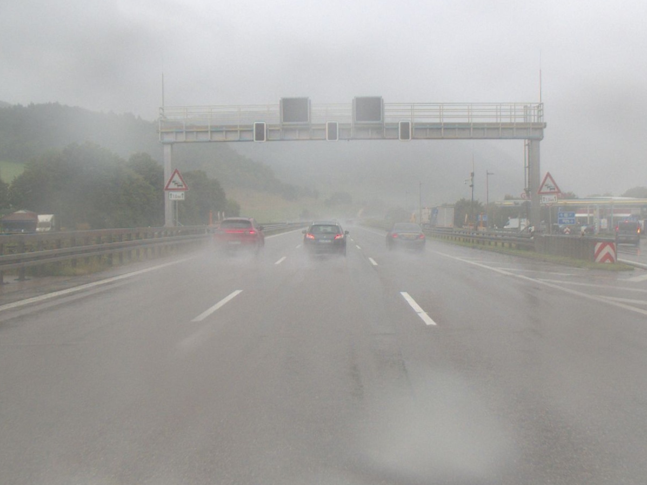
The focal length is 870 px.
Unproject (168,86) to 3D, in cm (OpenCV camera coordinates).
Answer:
(-720, -690, 4055)

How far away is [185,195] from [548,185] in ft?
56.4

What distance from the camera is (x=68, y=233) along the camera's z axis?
2892cm

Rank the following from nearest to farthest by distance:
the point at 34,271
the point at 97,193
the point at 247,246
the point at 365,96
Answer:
1. the point at 34,271
2. the point at 247,246
3. the point at 97,193
4. the point at 365,96

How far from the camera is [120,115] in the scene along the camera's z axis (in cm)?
4031

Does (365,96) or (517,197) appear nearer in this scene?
(517,197)

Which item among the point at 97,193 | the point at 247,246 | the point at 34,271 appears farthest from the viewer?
the point at 97,193

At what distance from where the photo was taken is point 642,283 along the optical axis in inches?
1193

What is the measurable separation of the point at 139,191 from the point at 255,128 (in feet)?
23.4

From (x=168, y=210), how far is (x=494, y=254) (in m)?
15.6

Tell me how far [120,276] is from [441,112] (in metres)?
18.1

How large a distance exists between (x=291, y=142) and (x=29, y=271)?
76.7 ft

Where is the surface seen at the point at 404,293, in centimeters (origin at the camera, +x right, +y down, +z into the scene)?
(173, 104, 1868)

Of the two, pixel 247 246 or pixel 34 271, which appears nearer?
pixel 34 271

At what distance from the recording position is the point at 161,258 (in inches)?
1608

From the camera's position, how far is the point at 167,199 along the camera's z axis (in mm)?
41032

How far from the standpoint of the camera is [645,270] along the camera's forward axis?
1196 inches

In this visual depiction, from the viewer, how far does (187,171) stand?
41090 millimetres

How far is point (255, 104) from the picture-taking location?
44.5 m

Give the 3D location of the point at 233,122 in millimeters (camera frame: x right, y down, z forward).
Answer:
(-4594, -5831, 44348)

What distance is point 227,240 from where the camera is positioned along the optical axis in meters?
35.7

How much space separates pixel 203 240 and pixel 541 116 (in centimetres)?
1693

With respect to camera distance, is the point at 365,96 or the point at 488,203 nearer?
the point at 488,203
